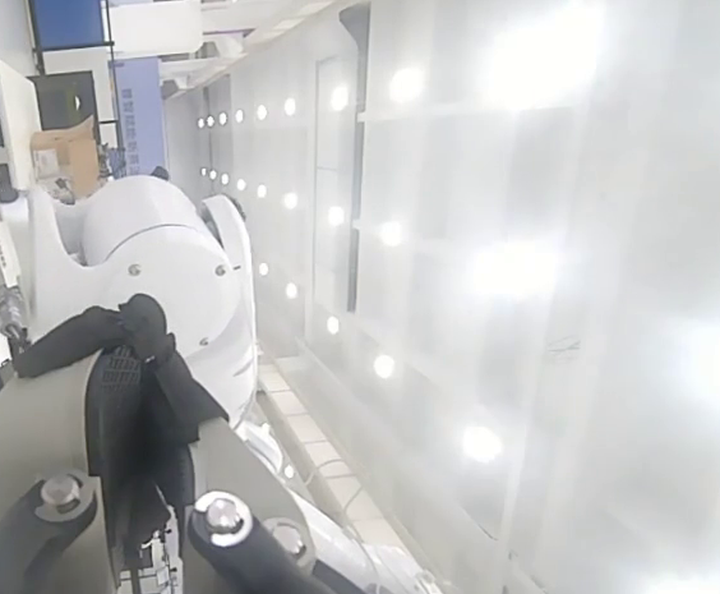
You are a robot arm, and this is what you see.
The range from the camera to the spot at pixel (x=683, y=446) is 14.6 ft.
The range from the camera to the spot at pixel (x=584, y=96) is 16.7 ft.
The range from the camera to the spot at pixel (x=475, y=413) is 18.2 ft.
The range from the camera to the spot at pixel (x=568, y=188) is 16.7 ft.
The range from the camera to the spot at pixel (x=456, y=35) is 19.4 ft.
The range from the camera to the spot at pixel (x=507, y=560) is 17.1 ft.
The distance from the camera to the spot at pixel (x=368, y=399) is 21.4 ft.
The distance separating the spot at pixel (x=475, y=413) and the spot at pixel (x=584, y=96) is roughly 8.2 ft.
